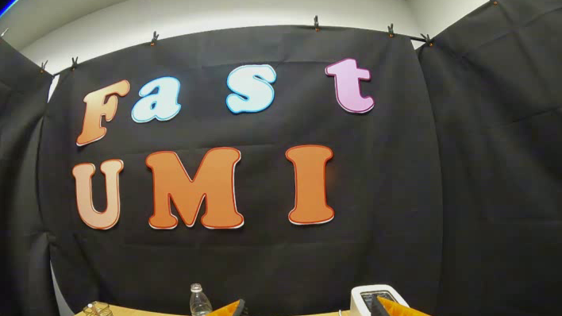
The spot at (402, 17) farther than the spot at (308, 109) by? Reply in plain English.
13.9 inches more distance.
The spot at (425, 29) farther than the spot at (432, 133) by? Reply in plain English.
11.8 inches more distance.
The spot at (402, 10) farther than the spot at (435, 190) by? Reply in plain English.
16.8 inches more distance.
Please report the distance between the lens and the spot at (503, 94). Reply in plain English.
The depth is 25.3 inches.
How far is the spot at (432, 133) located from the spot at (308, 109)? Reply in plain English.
About 21.7 inches.
